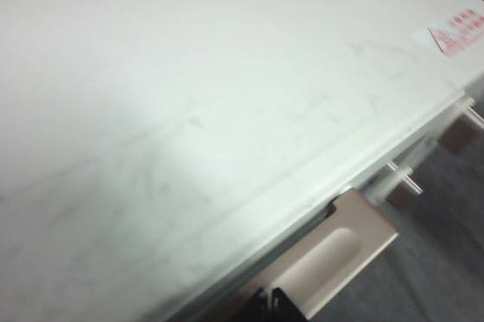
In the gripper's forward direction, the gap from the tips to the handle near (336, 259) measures 0.7 inches.
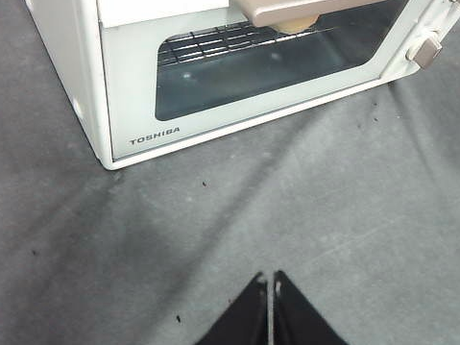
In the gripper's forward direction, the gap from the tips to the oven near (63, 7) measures 6.4 inches.
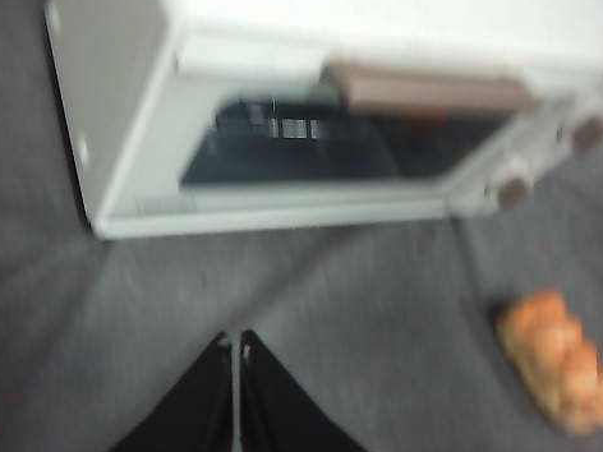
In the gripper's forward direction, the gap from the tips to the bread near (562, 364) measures 10.2 inches.
